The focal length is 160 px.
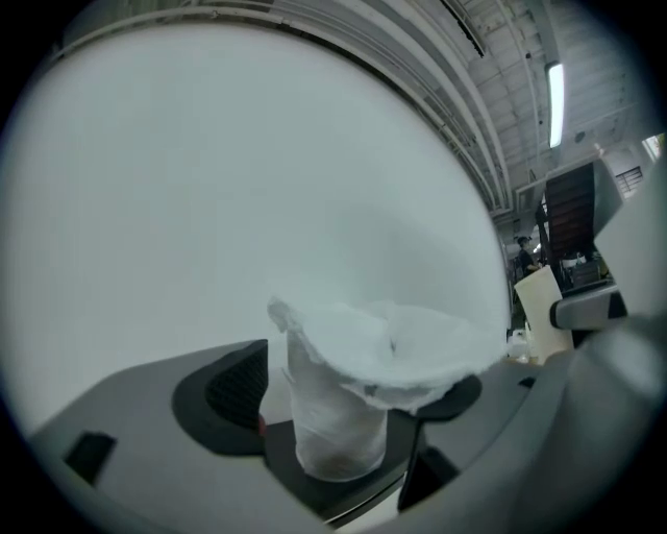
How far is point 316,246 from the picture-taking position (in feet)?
0.506

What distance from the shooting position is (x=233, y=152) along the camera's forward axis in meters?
0.127

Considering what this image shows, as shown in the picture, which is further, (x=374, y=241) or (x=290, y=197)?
(x=374, y=241)

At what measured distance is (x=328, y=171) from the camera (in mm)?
186

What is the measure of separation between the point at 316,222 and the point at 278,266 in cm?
6.1

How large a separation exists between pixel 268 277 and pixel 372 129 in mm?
393

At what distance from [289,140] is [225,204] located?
0.124 m

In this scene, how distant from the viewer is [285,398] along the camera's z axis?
4.22 inches

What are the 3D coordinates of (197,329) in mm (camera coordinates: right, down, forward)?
(-101, 48, 89)

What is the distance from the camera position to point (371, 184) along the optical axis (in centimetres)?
22.7

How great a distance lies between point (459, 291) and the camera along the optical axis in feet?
1.093

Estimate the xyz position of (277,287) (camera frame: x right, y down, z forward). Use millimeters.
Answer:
(-48, 19, 127)

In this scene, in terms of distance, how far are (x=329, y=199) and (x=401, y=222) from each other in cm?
13.7

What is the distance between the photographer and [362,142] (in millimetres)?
250

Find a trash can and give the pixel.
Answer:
(336, 434)

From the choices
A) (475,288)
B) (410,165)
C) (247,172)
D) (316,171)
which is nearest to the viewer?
(247,172)

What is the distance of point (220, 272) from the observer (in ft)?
0.348

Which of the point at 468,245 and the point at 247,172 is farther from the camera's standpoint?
the point at 468,245
